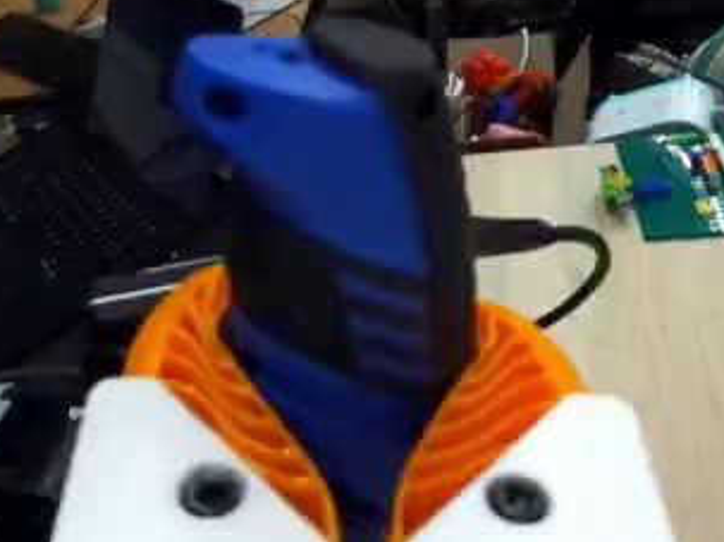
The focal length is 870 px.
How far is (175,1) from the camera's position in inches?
33.63

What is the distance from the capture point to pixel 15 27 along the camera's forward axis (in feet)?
5.23

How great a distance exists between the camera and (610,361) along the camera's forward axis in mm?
635

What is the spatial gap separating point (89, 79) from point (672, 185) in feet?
3.08

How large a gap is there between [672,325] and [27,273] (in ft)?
1.93

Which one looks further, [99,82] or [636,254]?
[99,82]

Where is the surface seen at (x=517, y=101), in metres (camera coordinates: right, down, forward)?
(0.192, -0.211, 1.089)

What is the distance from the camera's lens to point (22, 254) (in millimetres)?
865

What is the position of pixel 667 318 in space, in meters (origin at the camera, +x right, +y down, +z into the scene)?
(0.229, 0.036, 0.662)

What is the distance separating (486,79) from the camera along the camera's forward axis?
3.711 ft

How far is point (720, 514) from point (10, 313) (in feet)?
2.03

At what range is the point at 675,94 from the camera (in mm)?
918

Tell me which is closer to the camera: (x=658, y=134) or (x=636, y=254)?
(x=636, y=254)

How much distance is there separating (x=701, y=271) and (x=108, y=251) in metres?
0.52

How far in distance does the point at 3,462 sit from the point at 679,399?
1.420 ft

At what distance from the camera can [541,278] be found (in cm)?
72.0

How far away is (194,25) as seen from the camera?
833mm

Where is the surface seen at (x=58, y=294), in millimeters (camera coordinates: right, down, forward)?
(-280, 22, 800)

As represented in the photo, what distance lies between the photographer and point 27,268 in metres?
0.85

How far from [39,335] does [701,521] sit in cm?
55.2
